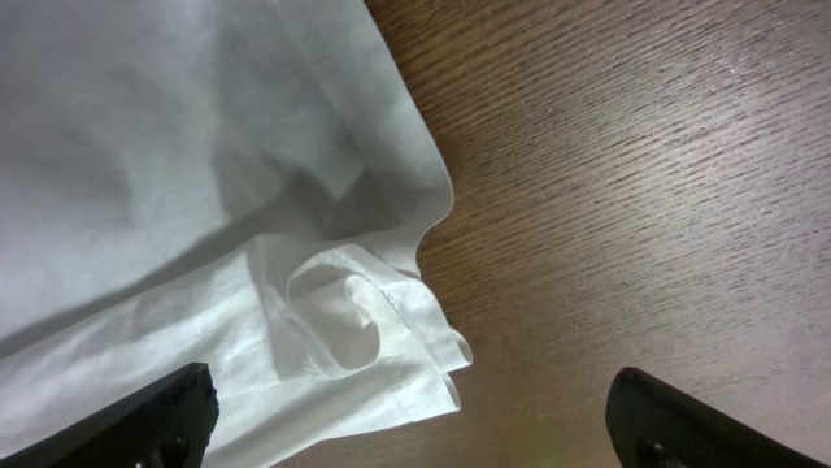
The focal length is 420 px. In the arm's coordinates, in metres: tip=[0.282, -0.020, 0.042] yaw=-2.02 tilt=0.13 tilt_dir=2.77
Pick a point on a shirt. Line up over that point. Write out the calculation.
Shirt: at (195, 195)
Spot straight below the gripper: (410, 262)
Error right in the image ≈ -0.066 m
Error up in the image ≈ 0.022 m
Image right, in the arm's axes = (cos(yaw), sin(yaw)) = (cos(-2.02), sin(-2.02)) = (-0.434, -0.901)
Image up, in the arm's axes = (-sin(yaw), cos(yaw)) = (0.901, -0.434)
Move = error right × image right + error up × image up = -0.066 × (-0.434, -0.901) + 0.022 × (0.901, -0.434) = (0.048, 0.050) m
New position = tip + move = (0.282, -0.020) + (0.048, 0.050) = (0.330, 0.030) m
Distance to move = √(0.048² + 0.050²) = 0.069 m
Lined up already (within 0.02 m)? 0.069 ≥ 0.02, so no
